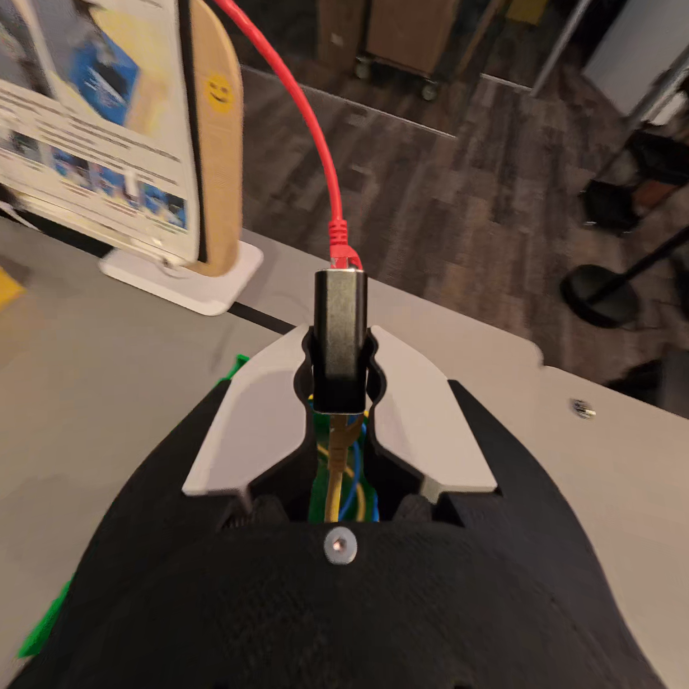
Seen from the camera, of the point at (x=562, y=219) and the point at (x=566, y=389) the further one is the point at (x=562, y=219).
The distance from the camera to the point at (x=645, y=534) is 42 centimeters.
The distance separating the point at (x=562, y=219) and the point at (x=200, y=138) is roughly 234 centimeters.
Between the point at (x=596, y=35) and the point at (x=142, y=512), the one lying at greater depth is the point at (x=596, y=35).
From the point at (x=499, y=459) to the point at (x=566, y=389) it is 58 centimeters.
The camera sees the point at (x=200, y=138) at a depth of 26 centimeters.
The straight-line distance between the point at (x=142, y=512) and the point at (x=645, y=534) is 64 centimeters.
